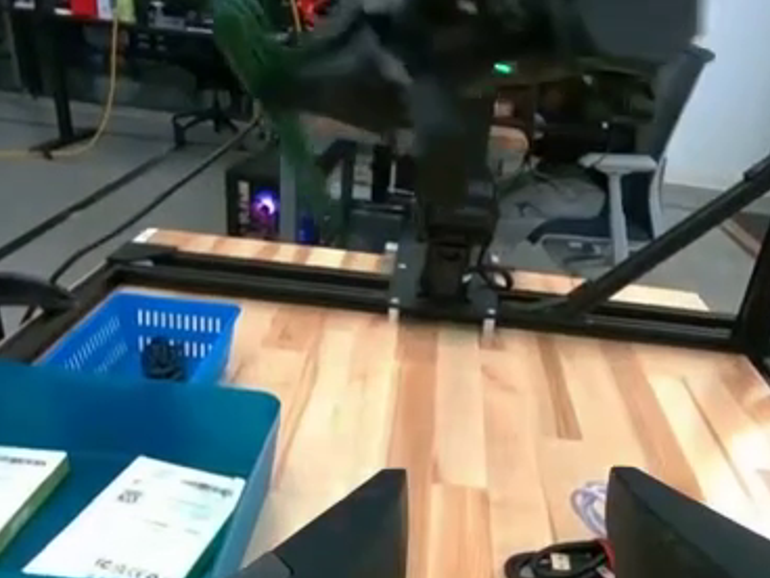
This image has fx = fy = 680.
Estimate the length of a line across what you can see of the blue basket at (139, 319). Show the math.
Physical span ≈ 12.3 cm
Edges: (73, 328), (229, 345)
Span in the image = √((229 - 73)² + (345 - 328)²) = 157 px
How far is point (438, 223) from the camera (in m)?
0.709
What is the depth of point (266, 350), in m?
0.672
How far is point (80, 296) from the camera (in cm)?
68.7
